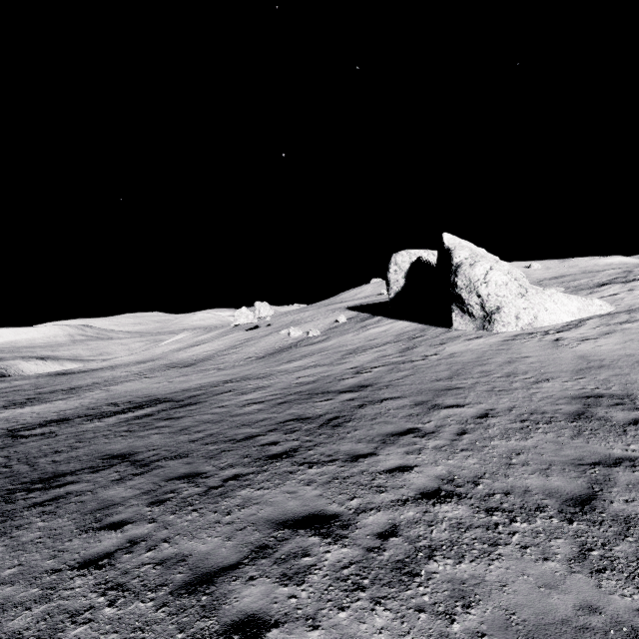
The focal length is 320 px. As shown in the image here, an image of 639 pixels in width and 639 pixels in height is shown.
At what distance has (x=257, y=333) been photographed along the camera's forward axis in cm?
5678

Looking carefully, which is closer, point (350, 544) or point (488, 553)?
point (488, 553)

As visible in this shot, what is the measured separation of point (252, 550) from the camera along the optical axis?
497cm

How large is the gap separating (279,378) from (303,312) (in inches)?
2139

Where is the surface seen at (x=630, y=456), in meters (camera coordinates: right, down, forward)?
(6.01, 2.65, 6.18)

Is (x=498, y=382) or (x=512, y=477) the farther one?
(x=498, y=382)

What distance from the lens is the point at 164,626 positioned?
12.5 feet

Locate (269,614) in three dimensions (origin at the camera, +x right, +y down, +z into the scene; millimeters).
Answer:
(-600, 3513, 3805)

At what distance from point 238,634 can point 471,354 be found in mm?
15584

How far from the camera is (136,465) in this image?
31.1ft

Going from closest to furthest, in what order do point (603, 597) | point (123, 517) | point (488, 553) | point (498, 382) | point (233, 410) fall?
1. point (603, 597)
2. point (488, 553)
3. point (123, 517)
4. point (498, 382)
5. point (233, 410)

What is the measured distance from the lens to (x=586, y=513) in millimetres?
4848

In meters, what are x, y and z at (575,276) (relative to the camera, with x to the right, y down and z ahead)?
(25.83, -4.38, 32.22)

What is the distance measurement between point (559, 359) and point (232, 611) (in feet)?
47.9

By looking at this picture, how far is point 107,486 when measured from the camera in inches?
324

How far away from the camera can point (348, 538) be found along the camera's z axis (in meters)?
4.95

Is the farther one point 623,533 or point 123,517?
point 123,517

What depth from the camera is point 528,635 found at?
10.6 ft

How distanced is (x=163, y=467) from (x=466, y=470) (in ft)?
25.7

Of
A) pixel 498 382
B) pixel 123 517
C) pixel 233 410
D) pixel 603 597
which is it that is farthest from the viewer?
pixel 233 410

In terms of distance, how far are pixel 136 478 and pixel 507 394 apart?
11320 millimetres

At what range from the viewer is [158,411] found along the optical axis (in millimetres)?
17672

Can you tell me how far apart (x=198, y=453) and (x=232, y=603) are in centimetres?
616
